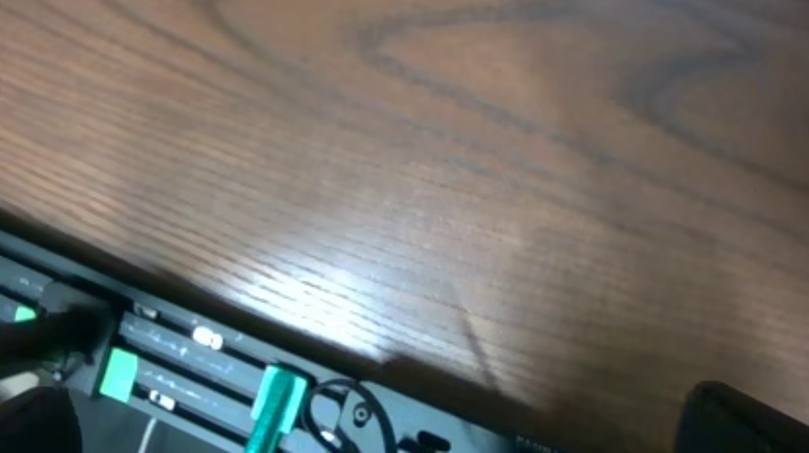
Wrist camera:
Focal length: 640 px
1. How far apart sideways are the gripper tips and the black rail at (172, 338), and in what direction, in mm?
I'd say 103 millimeters to the left.
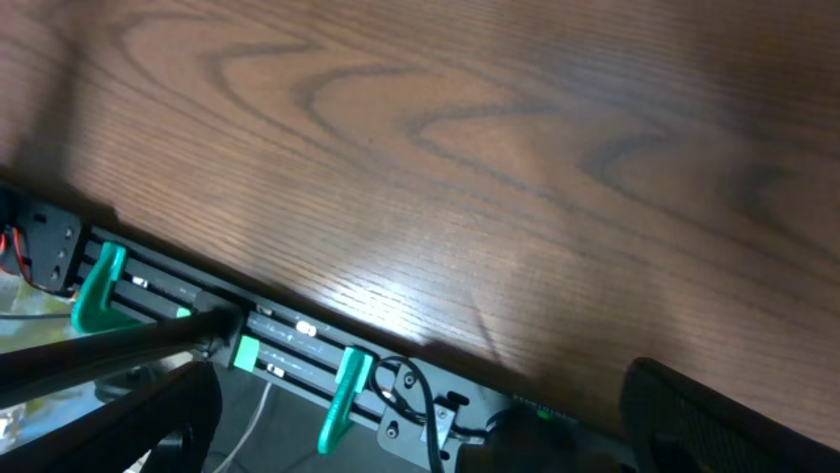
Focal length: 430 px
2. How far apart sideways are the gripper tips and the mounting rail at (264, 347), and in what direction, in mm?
I'd say 118 millimeters to the left.
